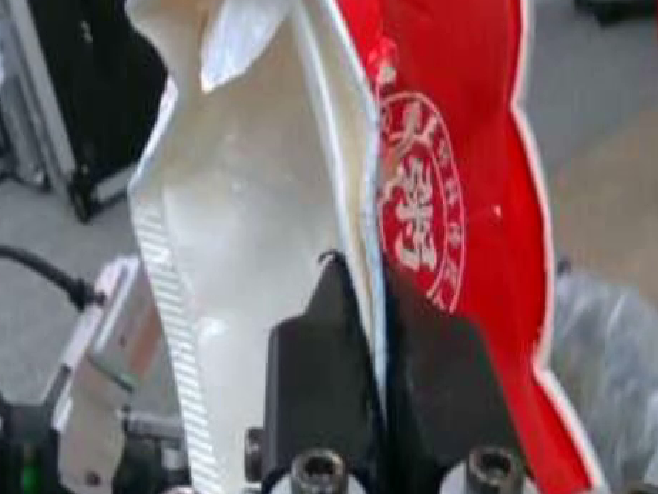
Q1. In this picture, how far from the camera is the point at x=549, y=93?
(A) 7.08 metres
(B) 15.29 metres
(C) 1.52 metres
(D) 3.28 metres
A1. C

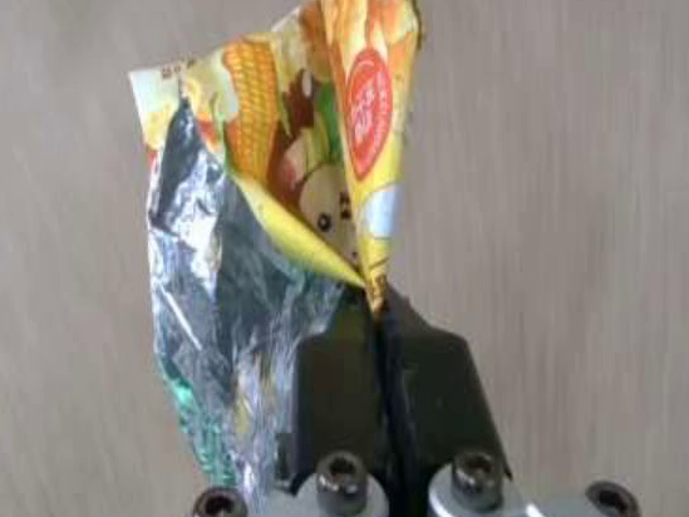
Q2. In this picture, how far from the camera is the point at x=560, y=305?
(A) 0.18 metres
(B) 0.31 metres
(C) 0.06 metres
(D) 0.10 metres
A2. B

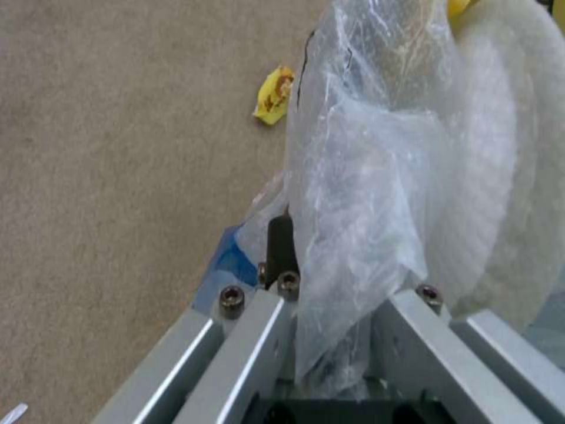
Q3. In this picture, how far from the camera is the point at x=72, y=168?
(A) 0.18 metres
(B) 0.35 metres
A3. B

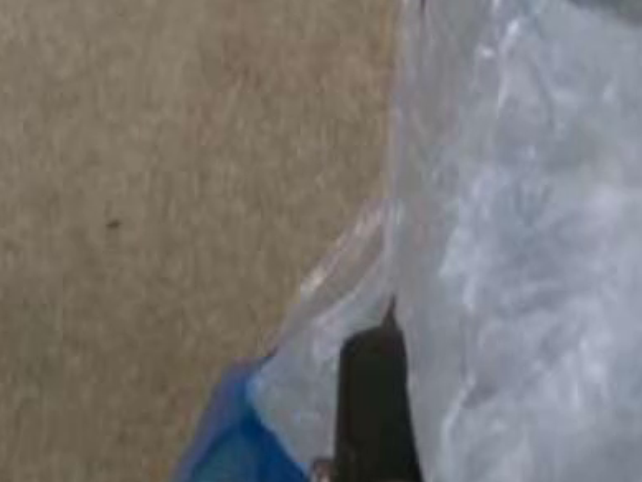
Q4. In this picture, how far from the camera is the point at x=154, y=326?
(A) 0.42 metres
(B) 0.89 metres
A4. A

